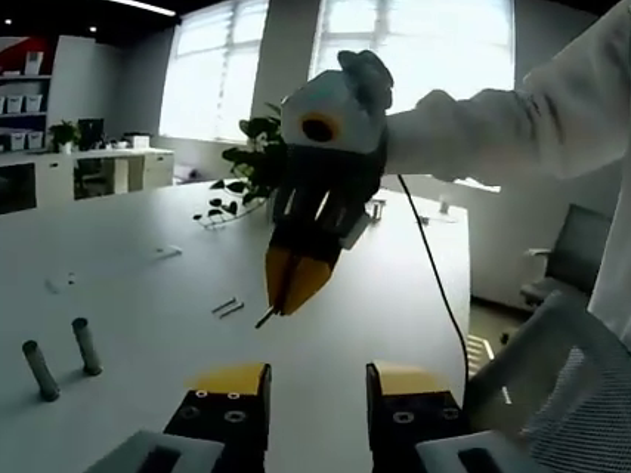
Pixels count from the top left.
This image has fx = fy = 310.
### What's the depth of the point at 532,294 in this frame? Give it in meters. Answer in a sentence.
It's about 1.33 m away.

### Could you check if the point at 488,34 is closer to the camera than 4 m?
yes

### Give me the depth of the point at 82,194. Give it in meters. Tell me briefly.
Looks like 3.22 m.

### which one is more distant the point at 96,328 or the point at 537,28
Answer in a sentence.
The farther one is the point at 537,28.

